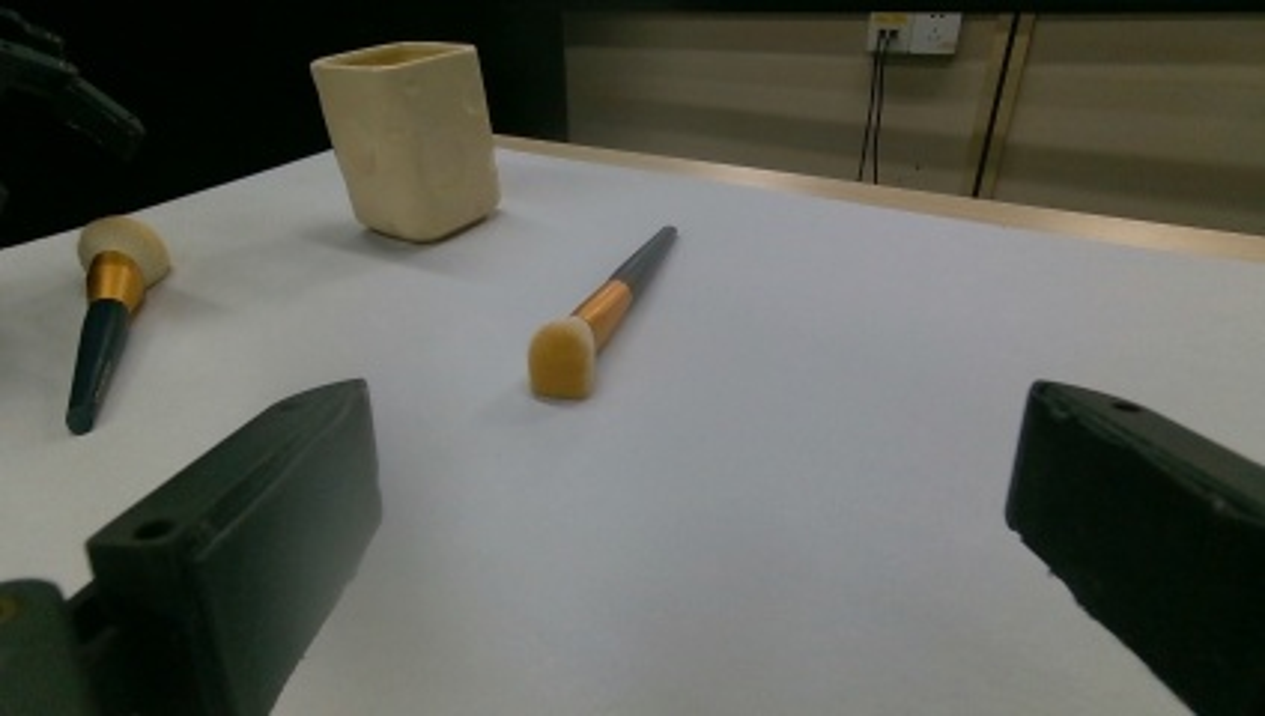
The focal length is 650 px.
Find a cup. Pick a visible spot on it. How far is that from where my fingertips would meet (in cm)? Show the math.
Where the fingertips would meet: at (682, 394), depth: about 11.2 cm
Cup: at (401, 88), depth: about 36.3 cm
Forward = object depth - fingertip depth = 36.3 - 11.2 = 25.1 cm
Right of the fingertips: about -13.8 cm
Down from the fingertips: about -15.8 cm
Total distance = sqrt(forward^2 + right^2 + down^2) = sqrt(25.1^2 + (-13.8)^2 + (-15.8)^2) = 32.7 cm
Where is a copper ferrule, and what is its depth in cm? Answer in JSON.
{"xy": [117, 278], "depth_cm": 35.3}
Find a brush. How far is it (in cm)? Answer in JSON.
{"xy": [568, 341], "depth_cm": 26.4}
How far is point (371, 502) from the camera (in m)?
0.085
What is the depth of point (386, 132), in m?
0.374
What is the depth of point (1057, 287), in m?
0.321
